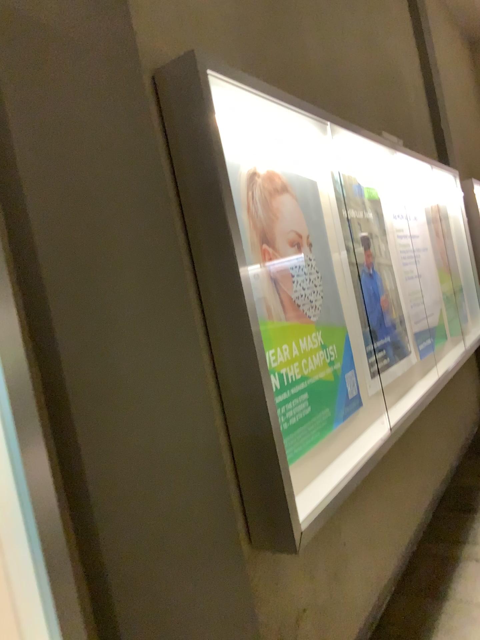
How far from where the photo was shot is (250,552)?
167 centimetres

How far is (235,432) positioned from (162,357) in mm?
410

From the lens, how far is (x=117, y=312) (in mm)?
1226

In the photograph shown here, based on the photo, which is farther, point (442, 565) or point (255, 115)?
point (442, 565)

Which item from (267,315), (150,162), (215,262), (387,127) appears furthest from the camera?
(387,127)

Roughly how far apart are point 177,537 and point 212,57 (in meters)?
1.55

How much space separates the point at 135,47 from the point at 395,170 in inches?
87.9

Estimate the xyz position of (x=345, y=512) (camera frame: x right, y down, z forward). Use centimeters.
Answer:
(44, 82, 218)

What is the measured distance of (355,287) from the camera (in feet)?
8.52

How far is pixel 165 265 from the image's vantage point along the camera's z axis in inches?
54.9

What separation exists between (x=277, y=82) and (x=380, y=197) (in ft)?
3.53

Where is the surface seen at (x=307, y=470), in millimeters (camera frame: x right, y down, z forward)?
(252, 577, 1951)

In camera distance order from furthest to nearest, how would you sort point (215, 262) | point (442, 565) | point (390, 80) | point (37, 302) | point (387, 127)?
point (390, 80)
point (387, 127)
point (442, 565)
point (215, 262)
point (37, 302)

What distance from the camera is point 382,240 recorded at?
306cm

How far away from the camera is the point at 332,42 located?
3062 mm

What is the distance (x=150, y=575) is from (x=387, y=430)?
63.1 inches

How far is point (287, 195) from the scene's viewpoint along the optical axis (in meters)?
2.15

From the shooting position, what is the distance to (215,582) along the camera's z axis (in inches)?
53.5

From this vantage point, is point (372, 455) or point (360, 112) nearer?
point (372, 455)

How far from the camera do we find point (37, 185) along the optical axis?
3.60 ft

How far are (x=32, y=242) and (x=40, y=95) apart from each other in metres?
0.33

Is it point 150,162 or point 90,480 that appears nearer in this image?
point 90,480

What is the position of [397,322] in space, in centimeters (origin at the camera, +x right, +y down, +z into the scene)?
(92, 5, 306)
